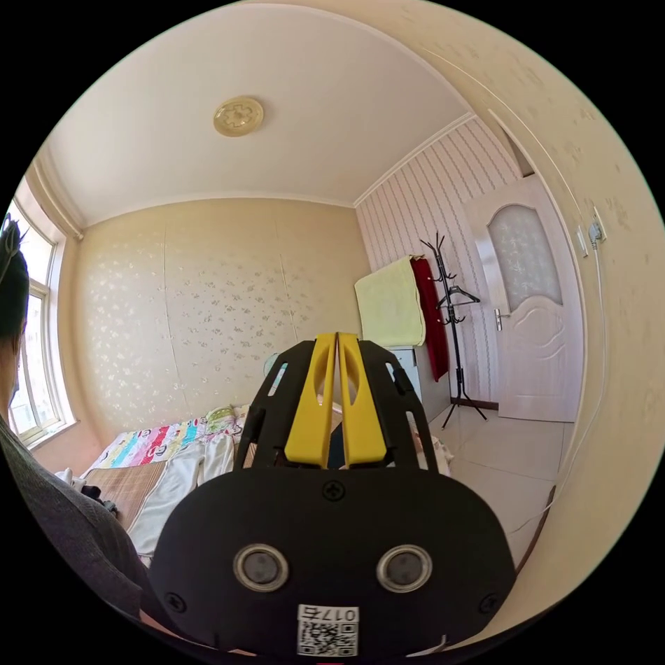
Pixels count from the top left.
The difference in camera distance, the surface at (367, 201) minus the surface at (371, 178), is 0.35 m.
The surface at (267, 213) sits 2.20 m from the camera.
Straight-line distance, the surface at (372, 190) to the surface at (327, 323): 2.15 m.
By my estimate, the surface at (428, 381) is 1.88 m from the camera.
